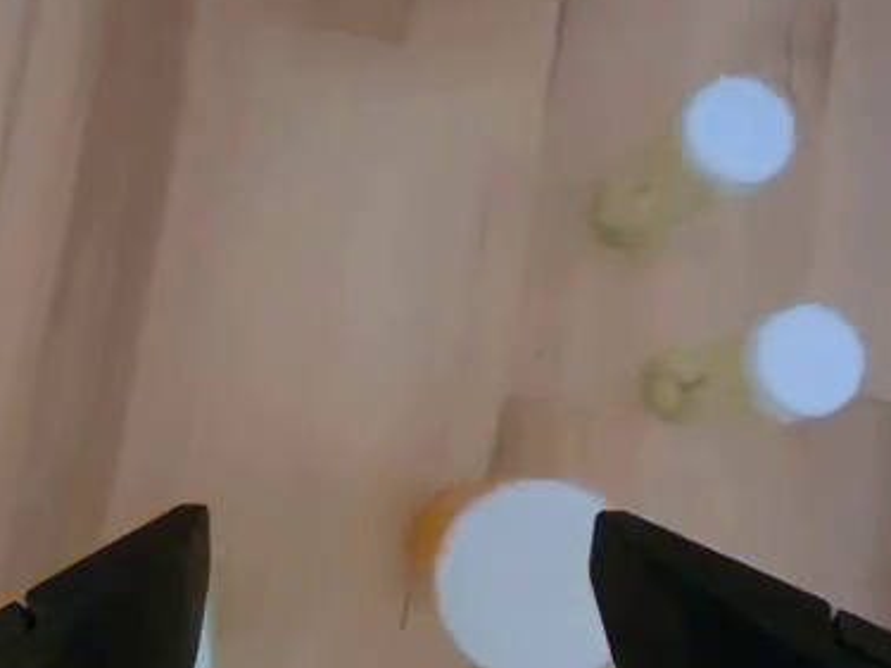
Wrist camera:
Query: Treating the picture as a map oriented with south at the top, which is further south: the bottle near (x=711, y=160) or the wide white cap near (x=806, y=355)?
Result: the bottle
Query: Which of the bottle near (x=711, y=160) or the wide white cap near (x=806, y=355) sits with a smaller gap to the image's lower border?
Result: the wide white cap
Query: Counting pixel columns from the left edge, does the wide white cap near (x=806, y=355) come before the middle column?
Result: no
